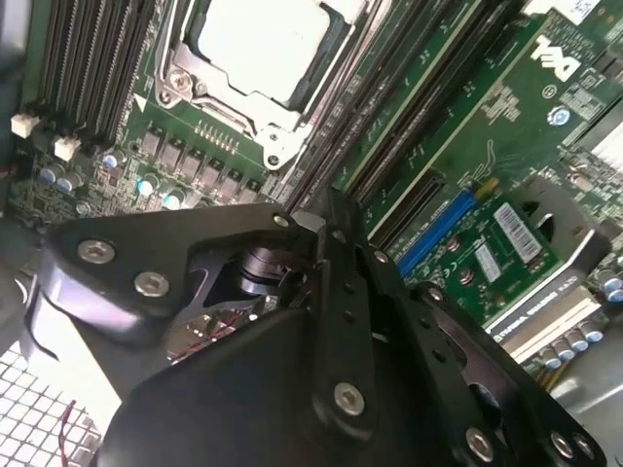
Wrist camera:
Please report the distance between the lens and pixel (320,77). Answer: That's 6.2 in.
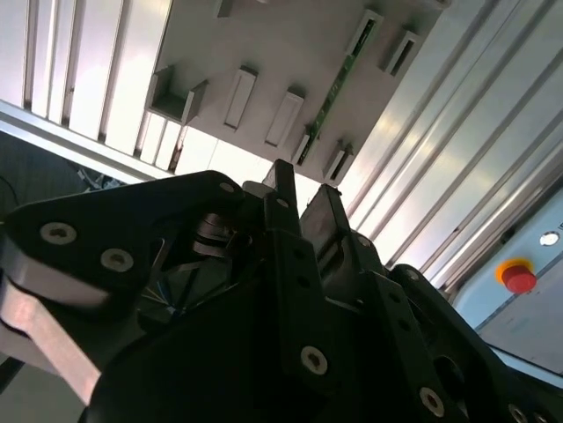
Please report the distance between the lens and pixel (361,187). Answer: That's 14.7 in.
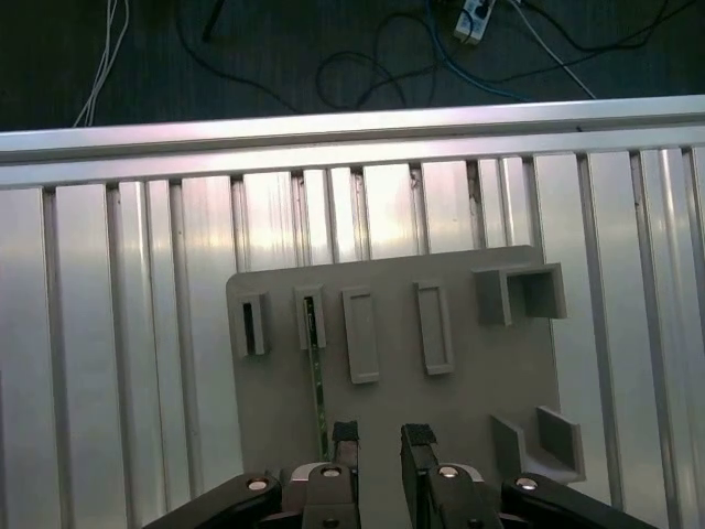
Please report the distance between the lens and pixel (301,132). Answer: That's 11.4 in.
